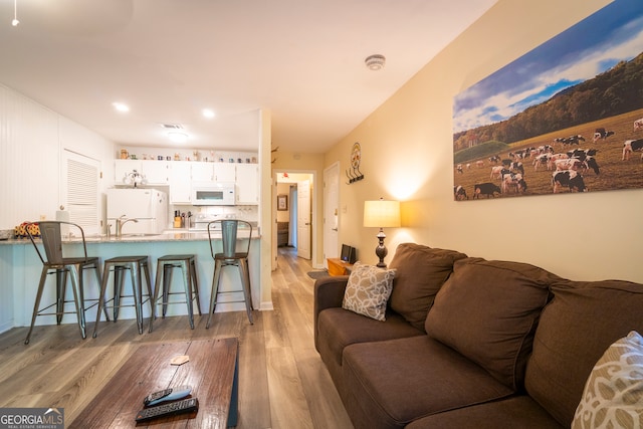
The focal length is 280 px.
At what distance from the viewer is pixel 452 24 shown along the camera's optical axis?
1928mm

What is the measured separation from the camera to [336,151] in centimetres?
521

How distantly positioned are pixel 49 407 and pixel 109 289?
1.60 metres

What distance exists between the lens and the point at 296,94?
305 centimetres

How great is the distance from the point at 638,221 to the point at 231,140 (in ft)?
15.9

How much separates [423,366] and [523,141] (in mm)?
1351

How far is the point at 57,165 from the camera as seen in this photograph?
3.52 metres

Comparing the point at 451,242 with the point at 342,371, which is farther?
the point at 451,242

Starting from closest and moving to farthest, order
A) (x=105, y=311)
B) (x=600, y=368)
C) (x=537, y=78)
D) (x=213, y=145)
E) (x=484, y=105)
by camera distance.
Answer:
1. (x=600, y=368)
2. (x=537, y=78)
3. (x=484, y=105)
4. (x=105, y=311)
5. (x=213, y=145)

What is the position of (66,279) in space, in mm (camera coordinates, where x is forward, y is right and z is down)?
(2859, -2617, 671)

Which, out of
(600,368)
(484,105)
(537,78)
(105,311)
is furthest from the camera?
(105,311)

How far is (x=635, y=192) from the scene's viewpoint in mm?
1153

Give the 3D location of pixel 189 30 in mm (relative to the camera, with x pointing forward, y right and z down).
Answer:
(1976, -938, -1305)

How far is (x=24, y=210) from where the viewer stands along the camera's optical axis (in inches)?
118

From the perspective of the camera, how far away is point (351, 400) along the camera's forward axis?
4.68 feet

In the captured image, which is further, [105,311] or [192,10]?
[105,311]

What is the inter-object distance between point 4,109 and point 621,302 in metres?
4.74

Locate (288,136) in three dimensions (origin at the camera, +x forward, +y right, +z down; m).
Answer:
(4.61, -0.54, -1.30)

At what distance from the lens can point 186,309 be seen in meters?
3.23

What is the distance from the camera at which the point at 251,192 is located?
17.7 feet

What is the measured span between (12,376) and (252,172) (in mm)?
4046

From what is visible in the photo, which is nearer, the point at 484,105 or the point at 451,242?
the point at 484,105

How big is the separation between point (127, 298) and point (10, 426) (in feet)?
6.70
